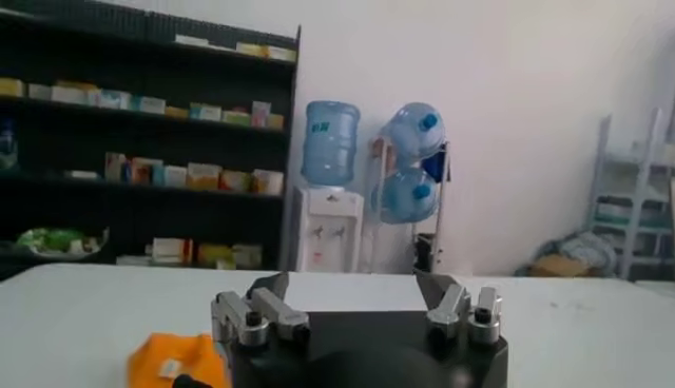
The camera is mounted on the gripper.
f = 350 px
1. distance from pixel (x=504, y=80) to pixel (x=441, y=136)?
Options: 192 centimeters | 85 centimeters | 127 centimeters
85 centimeters
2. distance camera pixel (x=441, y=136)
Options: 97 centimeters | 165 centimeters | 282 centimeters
165 centimeters
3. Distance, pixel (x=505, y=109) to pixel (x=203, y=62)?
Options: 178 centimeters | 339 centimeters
178 centimeters
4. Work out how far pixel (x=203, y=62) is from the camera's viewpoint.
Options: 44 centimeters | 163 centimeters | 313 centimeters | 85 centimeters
163 centimeters
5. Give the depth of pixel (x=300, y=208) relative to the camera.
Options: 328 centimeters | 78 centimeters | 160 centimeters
160 centimeters
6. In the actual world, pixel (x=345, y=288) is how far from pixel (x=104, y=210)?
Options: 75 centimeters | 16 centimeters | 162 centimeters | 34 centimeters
162 centimeters
